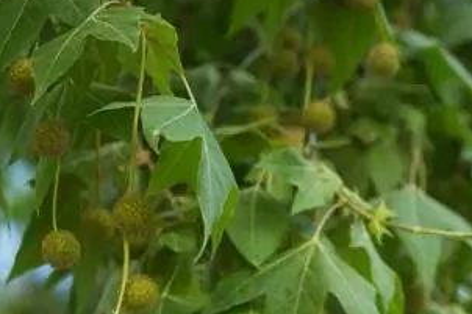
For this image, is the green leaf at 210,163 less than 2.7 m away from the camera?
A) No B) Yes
B) Yes
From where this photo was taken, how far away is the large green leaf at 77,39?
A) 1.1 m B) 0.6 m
A) 1.1 m
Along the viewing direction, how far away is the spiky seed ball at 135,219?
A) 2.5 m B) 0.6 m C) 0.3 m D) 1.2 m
D) 1.2 m
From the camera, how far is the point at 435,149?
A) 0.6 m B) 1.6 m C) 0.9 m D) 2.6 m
B) 1.6 m
